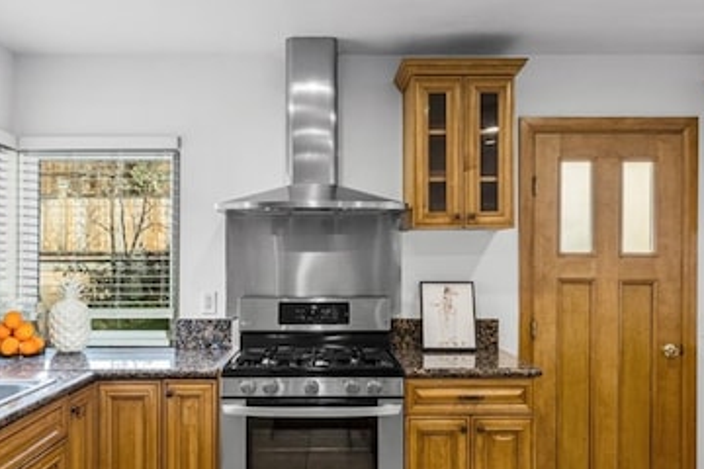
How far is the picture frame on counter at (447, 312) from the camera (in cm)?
383.0
